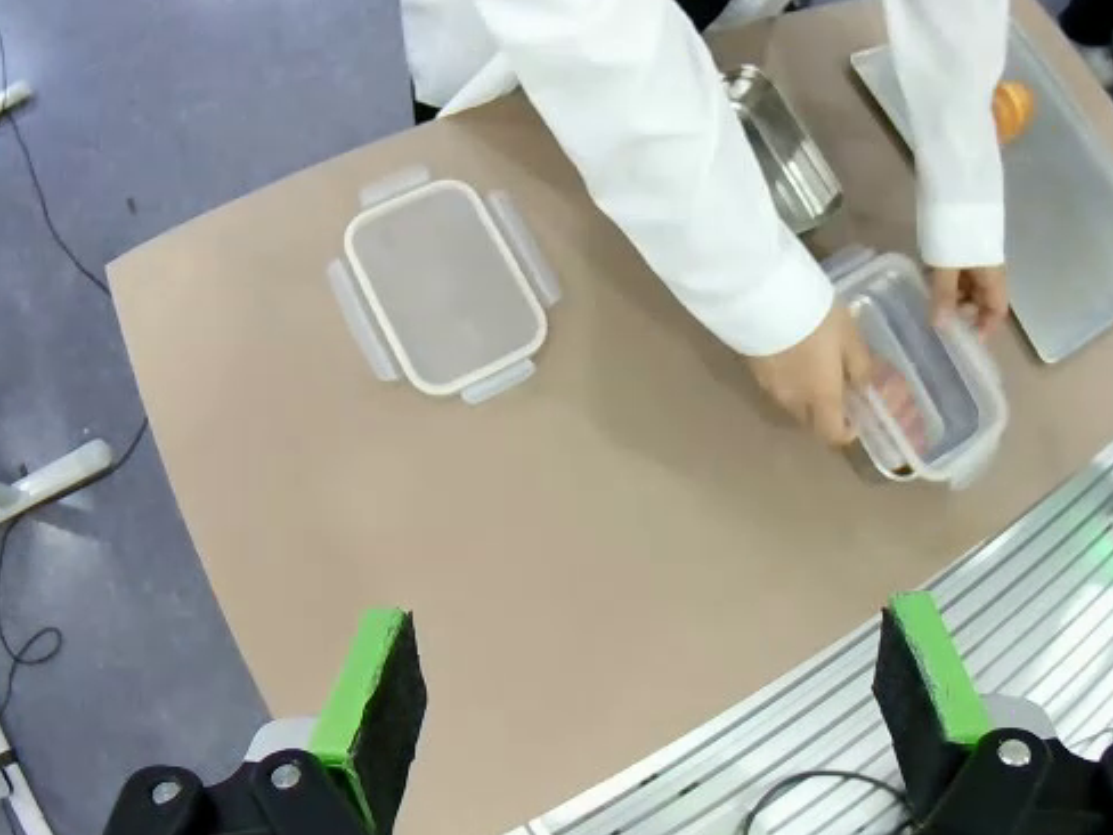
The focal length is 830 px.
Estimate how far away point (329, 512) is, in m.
0.631
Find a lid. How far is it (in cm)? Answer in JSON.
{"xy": [455, 306], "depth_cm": 69.6}
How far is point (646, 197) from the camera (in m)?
0.527
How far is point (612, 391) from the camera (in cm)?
70.8
